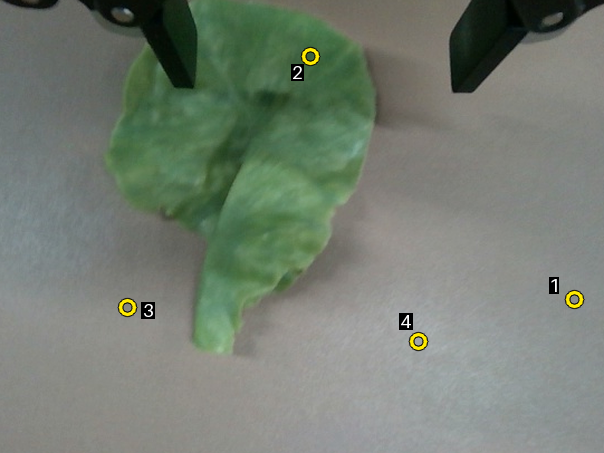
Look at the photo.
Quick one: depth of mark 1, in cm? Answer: ~17.7 cm.
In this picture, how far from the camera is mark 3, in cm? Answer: ~16.6 cm.
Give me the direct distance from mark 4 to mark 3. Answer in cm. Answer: ~11.4 cm.
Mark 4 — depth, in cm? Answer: ~17.0 cm.
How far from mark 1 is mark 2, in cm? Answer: ~15.0 cm.
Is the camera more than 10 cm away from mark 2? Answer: Yes.
